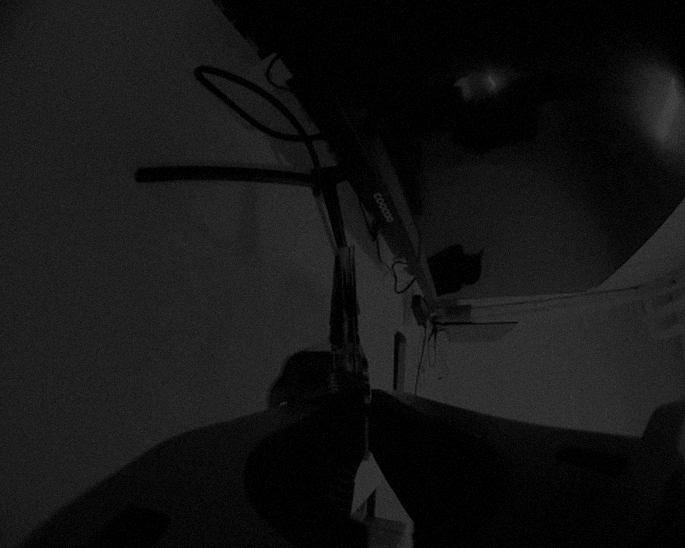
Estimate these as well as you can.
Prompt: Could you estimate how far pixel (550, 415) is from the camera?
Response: ~100.3 cm

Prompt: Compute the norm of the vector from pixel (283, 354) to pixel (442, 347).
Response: ~159.2 cm

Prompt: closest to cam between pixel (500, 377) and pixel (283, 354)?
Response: pixel (283, 354)

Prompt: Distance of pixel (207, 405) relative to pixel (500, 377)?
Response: ~194.8 cm

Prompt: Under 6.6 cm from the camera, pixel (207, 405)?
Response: no

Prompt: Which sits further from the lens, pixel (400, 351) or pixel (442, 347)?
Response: pixel (442, 347)

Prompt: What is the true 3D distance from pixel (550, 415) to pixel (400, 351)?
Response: ~178.7 cm

